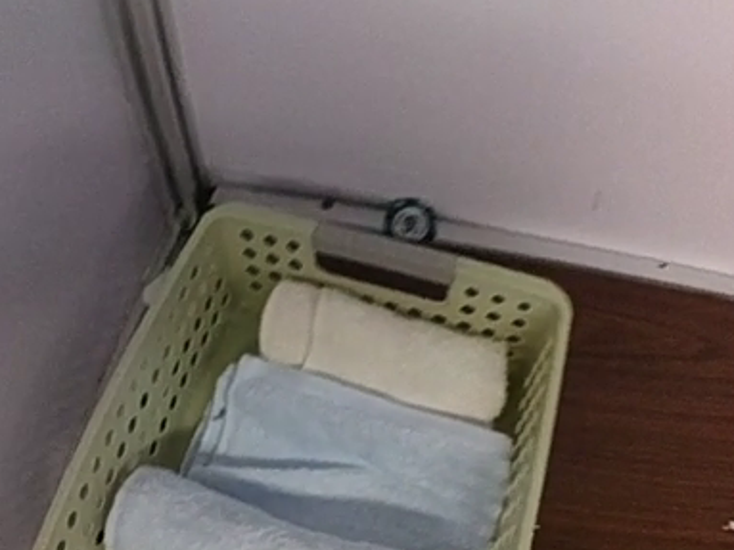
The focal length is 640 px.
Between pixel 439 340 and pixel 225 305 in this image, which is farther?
pixel 225 305

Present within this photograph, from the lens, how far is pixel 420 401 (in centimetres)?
33.3

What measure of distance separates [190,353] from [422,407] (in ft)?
0.46

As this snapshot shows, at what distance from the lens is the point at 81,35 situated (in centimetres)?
35.4

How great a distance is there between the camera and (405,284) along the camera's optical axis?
36.6cm

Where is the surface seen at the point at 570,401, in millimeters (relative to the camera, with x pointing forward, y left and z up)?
(382, -126, -79)

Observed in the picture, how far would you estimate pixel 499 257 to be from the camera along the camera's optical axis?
45.9cm

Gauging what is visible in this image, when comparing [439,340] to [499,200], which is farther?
[499,200]

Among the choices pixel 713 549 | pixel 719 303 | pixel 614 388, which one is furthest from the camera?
pixel 719 303

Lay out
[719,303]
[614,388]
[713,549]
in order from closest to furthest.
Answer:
[713,549]
[614,388]
[719,303]

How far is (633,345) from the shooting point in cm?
40.5

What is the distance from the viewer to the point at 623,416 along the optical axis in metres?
0.37

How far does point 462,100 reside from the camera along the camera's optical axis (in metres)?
0.40

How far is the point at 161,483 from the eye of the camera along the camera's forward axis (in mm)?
296

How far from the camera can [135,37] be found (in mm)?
387

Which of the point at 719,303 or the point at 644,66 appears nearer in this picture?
the point at 644,66

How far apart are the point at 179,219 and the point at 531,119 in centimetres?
29.3

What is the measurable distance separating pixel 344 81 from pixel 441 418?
8.84 inches

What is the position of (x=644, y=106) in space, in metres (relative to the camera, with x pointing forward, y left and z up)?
(0.363, -0.169, 0.107)

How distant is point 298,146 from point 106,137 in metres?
0.14

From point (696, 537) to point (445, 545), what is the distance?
156mm

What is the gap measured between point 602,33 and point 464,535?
287 millimetres

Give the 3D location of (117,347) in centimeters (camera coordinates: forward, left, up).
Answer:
(46.5, 19.0, -5.3)
